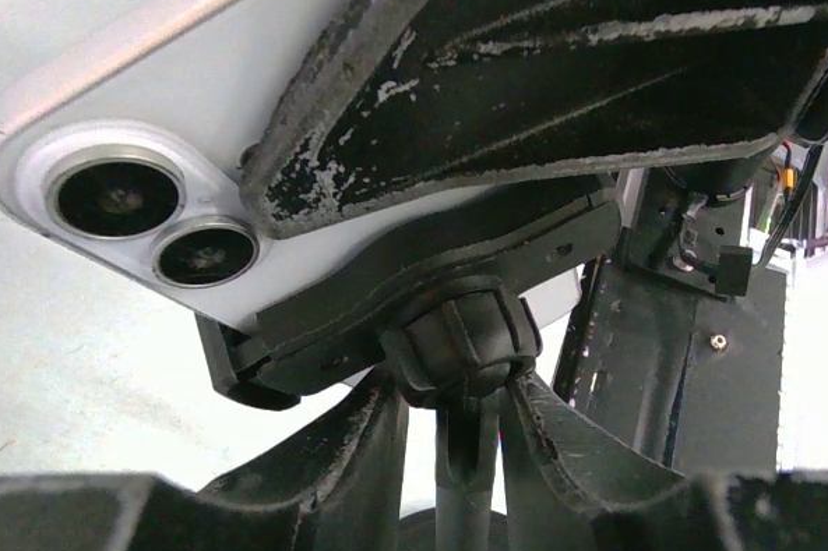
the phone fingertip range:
10 cm.
